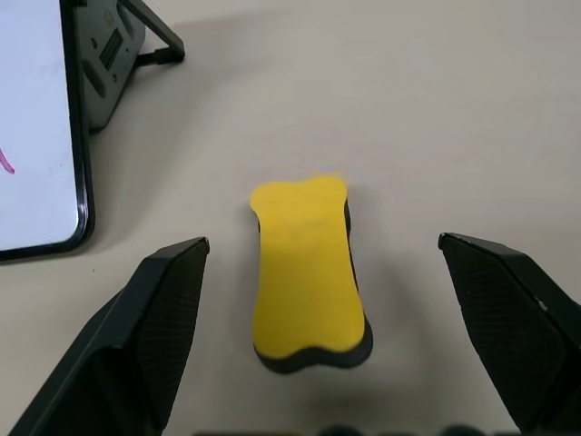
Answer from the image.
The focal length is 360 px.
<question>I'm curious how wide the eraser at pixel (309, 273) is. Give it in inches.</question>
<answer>1.2 inches</answer>
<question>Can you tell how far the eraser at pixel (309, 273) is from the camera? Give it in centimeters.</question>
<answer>11.1 centimeters</answer>
